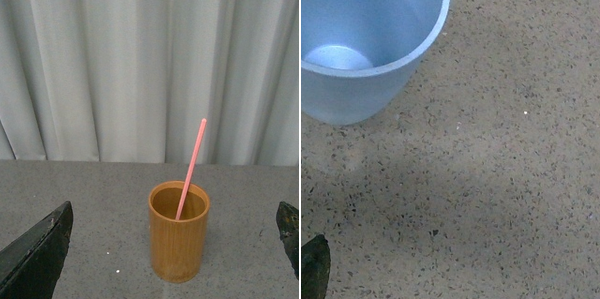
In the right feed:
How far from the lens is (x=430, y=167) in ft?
0.774

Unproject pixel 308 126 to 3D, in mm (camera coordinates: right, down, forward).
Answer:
(-83, -13, 219)

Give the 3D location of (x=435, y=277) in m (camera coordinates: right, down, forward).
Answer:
(-0.009, 0.077, 0.220)

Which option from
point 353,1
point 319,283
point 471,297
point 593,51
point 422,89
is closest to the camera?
point 319,283

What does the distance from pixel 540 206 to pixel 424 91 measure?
0.109 m

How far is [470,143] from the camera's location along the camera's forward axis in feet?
0.814

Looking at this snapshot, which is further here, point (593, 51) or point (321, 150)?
point (593, 51)

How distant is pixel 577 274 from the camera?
0.249 metres

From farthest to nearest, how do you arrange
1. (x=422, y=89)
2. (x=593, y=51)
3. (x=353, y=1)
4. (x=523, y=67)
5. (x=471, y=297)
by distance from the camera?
(x=593, y=51) → (x=523, y=67) → (x=422, y=89) → (x=471, y=297) → (x=353, y=1)

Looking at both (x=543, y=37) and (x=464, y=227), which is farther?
(x=543, y=37)

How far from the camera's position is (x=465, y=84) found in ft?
0.845

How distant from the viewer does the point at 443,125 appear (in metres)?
0.245

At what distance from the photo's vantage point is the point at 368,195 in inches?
8.65

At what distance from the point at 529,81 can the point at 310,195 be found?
16.8cm

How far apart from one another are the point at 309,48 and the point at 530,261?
191mm

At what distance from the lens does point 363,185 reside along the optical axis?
0.723 ft

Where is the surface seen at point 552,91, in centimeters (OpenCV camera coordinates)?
(7.5, -4.2, 27.8)

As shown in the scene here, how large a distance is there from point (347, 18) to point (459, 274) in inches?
6.42

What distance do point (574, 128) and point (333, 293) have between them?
0.198 metres

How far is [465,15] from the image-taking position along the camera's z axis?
0.889ft

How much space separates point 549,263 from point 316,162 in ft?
0.530

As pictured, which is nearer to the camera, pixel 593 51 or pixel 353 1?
pixel 353 1

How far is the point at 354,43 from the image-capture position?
231 millimetres
